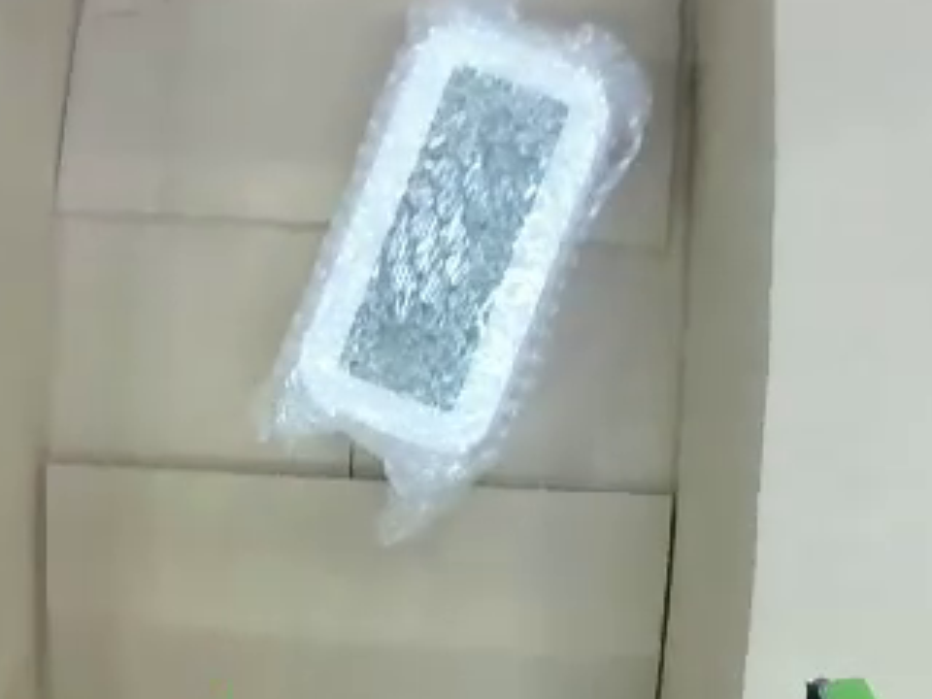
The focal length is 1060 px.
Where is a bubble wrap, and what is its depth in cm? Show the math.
Position in the image: (508, 123)
Edge pixels: (359, 445), (549, 29)
Apparent span = sqrt((549 - 359)**2 + (445 - 29)**2) = 457 px
Actual span ~ 15.4 cm
Depth = focal length * actual span / apparent span = 1060 * 15.4 / 457 = 35.7 cm
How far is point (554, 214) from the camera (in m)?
0.338
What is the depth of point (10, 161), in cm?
34.5
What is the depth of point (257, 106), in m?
0.388
